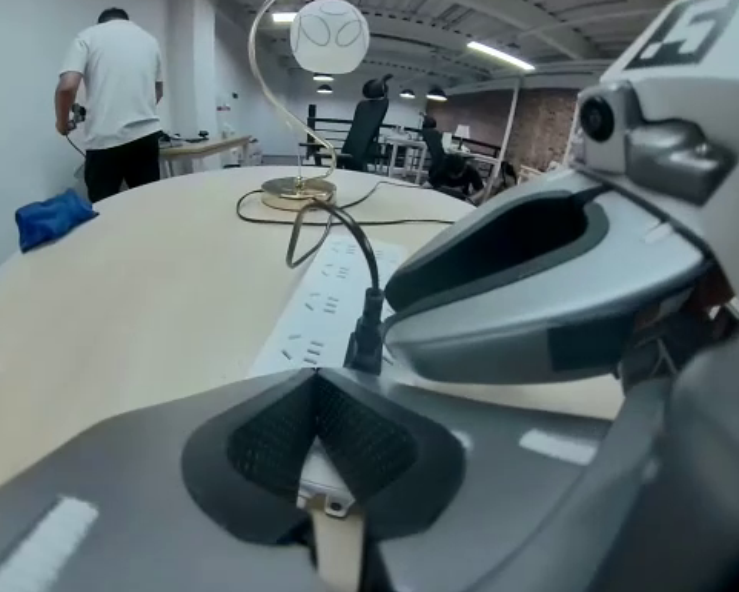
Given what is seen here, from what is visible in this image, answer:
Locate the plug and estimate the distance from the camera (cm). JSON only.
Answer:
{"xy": [366, 331], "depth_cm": 12.4}

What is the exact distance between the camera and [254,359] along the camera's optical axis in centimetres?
14.3

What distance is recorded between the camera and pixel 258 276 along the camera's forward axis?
208 millimetres

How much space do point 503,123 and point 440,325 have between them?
19.549 feet

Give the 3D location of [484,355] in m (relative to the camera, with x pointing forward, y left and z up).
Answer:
(0.060, -0.030, -0.016)

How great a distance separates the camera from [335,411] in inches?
3.91

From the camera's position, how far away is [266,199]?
0.340 metres

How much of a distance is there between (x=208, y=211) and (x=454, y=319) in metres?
0.394

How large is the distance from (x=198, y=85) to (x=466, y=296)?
9.269 feet

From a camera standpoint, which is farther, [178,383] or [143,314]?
[143,314]

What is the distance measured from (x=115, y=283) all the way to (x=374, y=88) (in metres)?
1.641

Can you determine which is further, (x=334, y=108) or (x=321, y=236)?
(x=334, y=108)

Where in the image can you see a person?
[115, 100]

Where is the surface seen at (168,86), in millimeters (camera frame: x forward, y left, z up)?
(1093, 1787, 1910)

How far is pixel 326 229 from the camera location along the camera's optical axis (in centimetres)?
30.3

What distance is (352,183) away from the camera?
0.516 m

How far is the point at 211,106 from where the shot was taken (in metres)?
1.576

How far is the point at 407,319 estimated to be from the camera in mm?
77
